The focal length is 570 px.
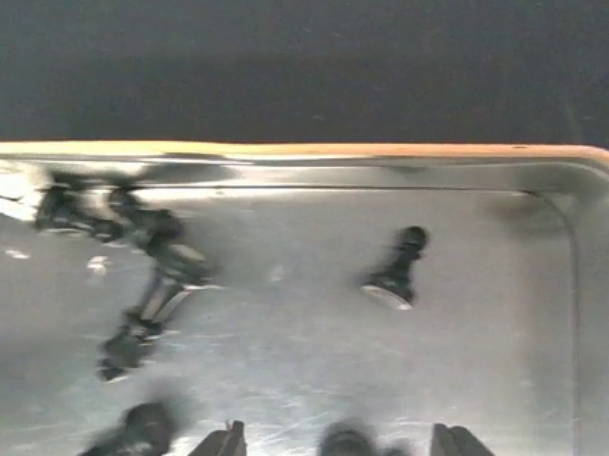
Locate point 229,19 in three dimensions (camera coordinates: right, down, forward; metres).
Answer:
(-0.024, -0.068, 0.190)

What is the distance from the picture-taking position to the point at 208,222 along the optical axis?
178 millimetres

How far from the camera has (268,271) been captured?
17.5 cm

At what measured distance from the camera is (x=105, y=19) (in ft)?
0.633

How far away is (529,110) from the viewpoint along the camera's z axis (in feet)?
0.588

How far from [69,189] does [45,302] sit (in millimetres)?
37

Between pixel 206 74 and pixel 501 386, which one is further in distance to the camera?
pixel 206 74

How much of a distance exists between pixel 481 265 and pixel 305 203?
0.057m

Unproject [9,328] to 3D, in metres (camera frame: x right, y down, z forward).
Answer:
(-0.093, 0.032, 0.178)

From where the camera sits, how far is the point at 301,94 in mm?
185

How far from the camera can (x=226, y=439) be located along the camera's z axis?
84 millimetres

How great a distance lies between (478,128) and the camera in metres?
0.180

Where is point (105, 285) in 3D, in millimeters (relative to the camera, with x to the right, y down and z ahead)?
(-62, 18, 178)

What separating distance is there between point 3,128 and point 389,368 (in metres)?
0.148

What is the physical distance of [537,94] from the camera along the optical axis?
0.180 meters

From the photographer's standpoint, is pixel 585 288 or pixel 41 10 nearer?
pixel 585 288

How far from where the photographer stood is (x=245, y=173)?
17.4 cm

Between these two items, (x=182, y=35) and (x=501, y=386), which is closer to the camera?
(x=501, y=386)

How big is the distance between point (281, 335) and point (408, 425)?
4.7 centimetres

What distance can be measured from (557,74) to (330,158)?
9.8cm
